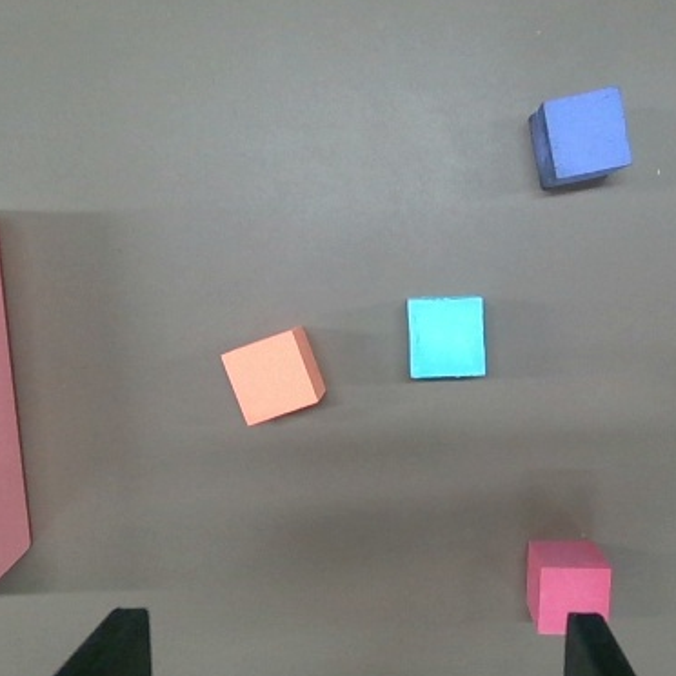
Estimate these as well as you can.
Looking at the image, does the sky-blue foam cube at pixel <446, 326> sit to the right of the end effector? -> Yes
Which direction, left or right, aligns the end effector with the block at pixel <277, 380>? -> Left
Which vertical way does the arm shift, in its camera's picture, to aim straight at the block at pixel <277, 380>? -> Up
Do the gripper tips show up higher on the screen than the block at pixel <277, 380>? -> No
